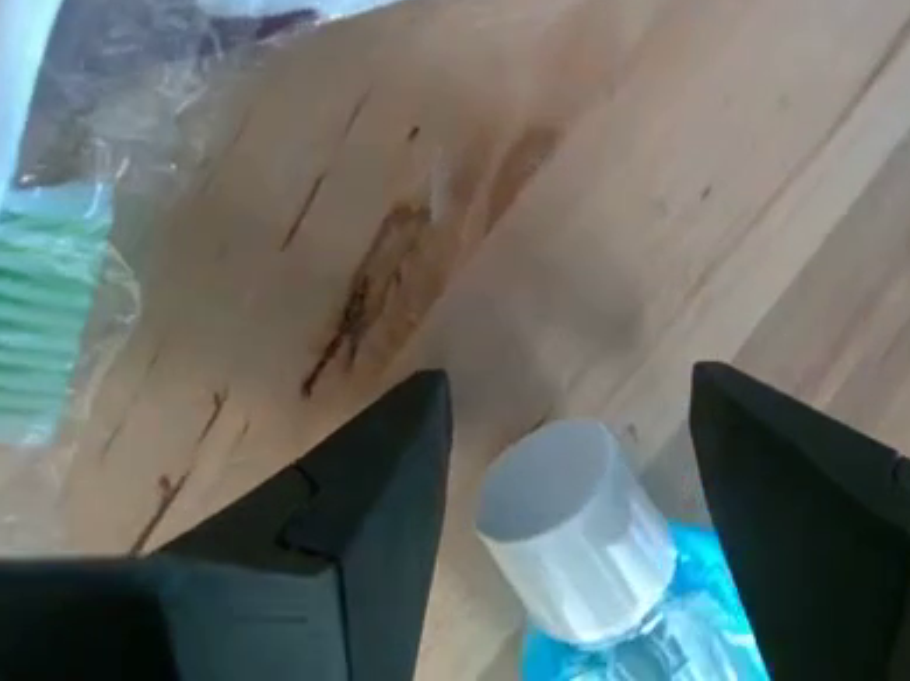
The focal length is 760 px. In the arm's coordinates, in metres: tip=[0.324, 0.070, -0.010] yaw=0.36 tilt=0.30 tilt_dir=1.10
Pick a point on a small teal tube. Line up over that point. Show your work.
Small teal tube: pixel (591, 539)
Where the gripper would land: (581, 387)
Error right in the image ≈ -0.004 m
Error up in the image ≈ -0.013 m
Image right, in the arm's axes = (cos(yaw), sin(yaw)) = (cos(0.36), sin(0.36)) = (0.936, 0.352)
Image up, in the arm's axes = (-sin(yaw), cos(yaw)) = (-0.352, 0.936)
Move = error right · image right + error up · image up = -0.004 · (0.936, 0.352) + (-0.013) · (-0.352, 0.936) = (0.001, -0.014) m
Target = tip + move = (0.324, 0.070) + (0.001, -0.014) = (0.325, 0.056) m
Length of the move = √(0.001² + (-0.014)²) = 0.014 m
Lined up before moving (within 0.02 m)? 0.014 < 0.02, so yes
